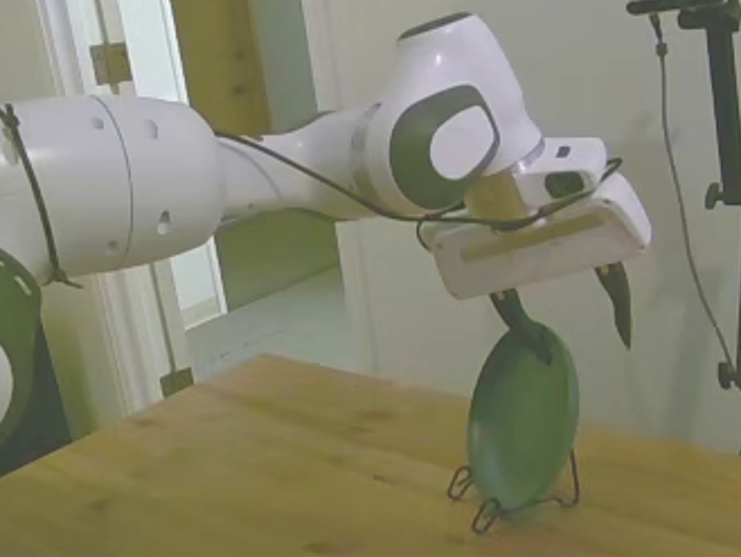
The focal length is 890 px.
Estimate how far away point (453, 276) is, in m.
0.841
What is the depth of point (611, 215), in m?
0.753
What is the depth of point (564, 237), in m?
0.780
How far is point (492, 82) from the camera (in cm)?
71.6
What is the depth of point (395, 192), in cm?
67.3
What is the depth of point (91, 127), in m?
0.505
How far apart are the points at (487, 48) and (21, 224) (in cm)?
39.4
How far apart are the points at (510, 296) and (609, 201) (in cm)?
14.8
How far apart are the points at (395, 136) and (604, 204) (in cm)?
20.2
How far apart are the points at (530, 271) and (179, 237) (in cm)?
37.2
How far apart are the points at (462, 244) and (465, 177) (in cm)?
15.2
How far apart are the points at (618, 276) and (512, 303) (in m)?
0.106
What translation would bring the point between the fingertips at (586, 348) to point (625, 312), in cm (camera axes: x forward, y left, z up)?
-4.8, -2.4, 3.8
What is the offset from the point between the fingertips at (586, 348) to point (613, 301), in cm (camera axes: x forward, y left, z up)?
-5.1, -1.3, 4.8
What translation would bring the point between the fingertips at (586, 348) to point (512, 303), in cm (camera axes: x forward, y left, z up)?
-1.3, 7.4, 4.4
